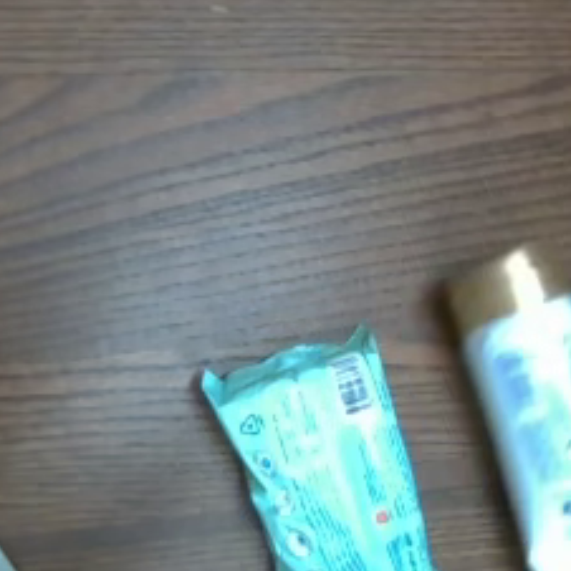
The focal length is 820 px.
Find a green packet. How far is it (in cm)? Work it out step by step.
Location: (304, 405)
Endpoints: (261, 517), (409, 465)
Size in pixels = sqrt((409 - 261)^2 + (517 - 465)^2) = 157 px
True size: about 6.9 cm
Distance = focal length * true size / size in pixels = 820 * 6.9 / 157 = 36.0 cm
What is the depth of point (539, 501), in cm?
35.1
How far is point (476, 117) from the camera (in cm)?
38.5
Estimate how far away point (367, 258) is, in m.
0.38
